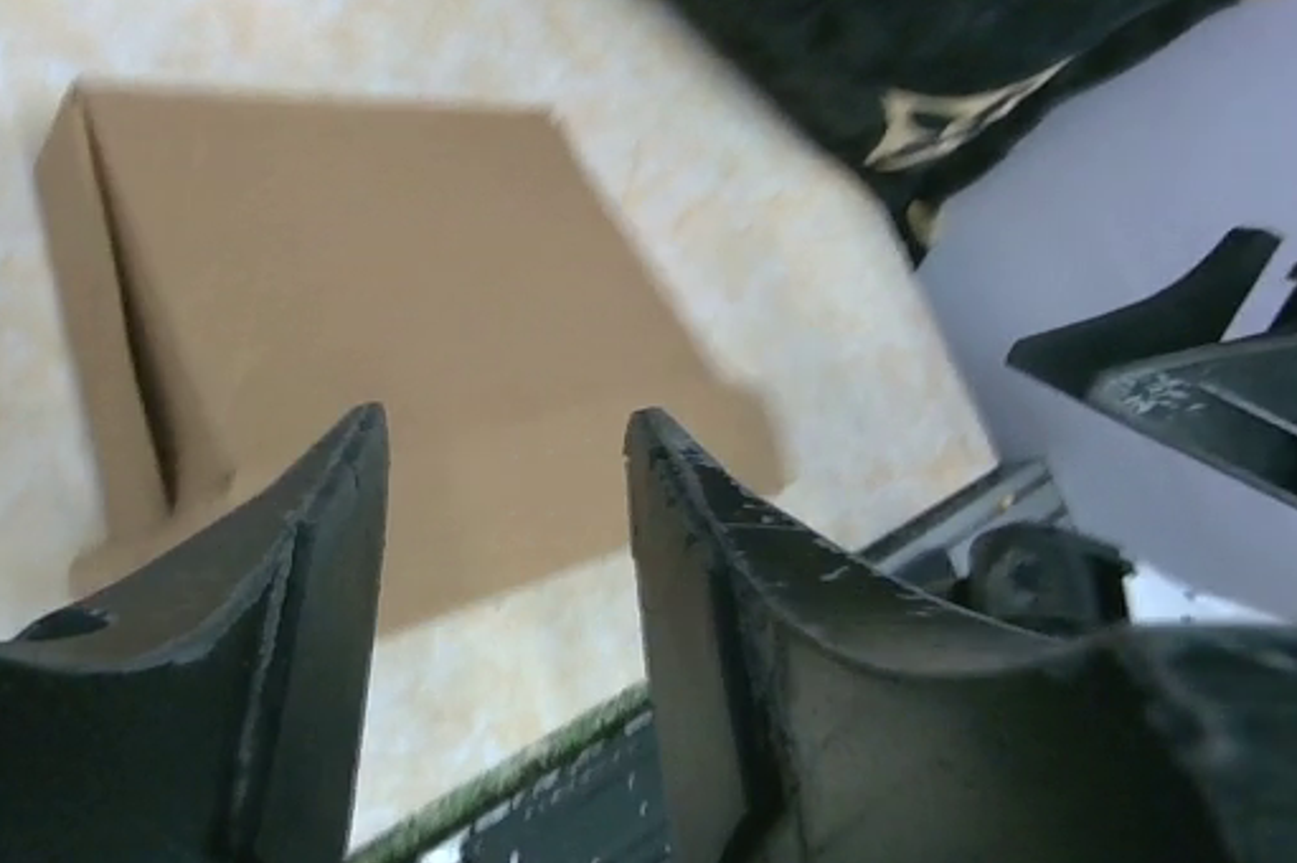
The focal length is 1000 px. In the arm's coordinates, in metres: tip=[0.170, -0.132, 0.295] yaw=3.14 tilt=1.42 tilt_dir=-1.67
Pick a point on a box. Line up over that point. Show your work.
Box: at (277, 262)
Where the gripper would land: (82, 682)
Error right in the image: about 0.021 m
Error up in the image: about 0.141 m
Image right, in the arm's axes = (cos(yaw), sin(yaw)) = (cos(3.14), sin(3.14)) = (-1.000, 0.002)
Image up, in the arm's axes = (-sin(yaw), cos(yaw)) = (-0.002, -1.000)
Move = error right * image right + error up * image up = 0.021 * (-1.000, 0.002) + 0.141 * (-0.002, -1.000) = (-0.021, -0.141) m
Goal = tip + move = (0.170, -0.132) + (-0.021, -0.141) = (0.149, -0.273) m
Length of the move = sqrt((-0.021)^2 + (-0.141)^2) = 0.143 m
Lined up before the move (within 0.02 m)? 0.143 >= 0.02, so no
